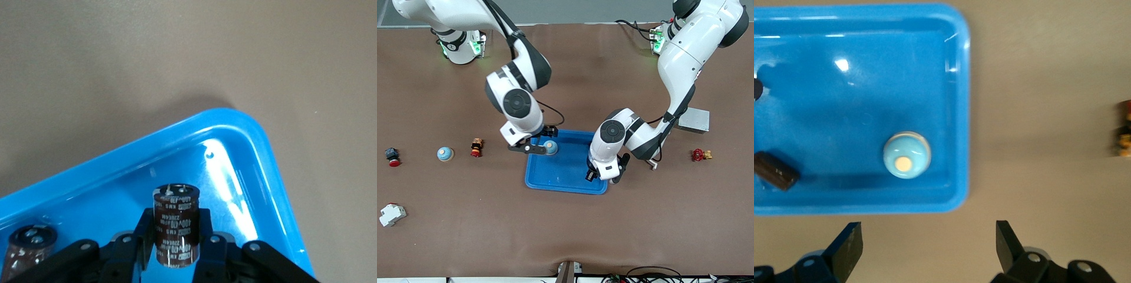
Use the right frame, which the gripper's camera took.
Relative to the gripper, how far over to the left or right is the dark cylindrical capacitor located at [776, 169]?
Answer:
Measured left/right from the fingertips, the dark cylindrical capacitor located at [776, 169] sits 8.5 in to the left.
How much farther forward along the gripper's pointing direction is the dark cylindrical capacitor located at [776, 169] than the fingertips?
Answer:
Moving straight along its axis, the tool tip reaches the level of the dark cylindrical capacitor located at [776, 169] after 5.9 in.
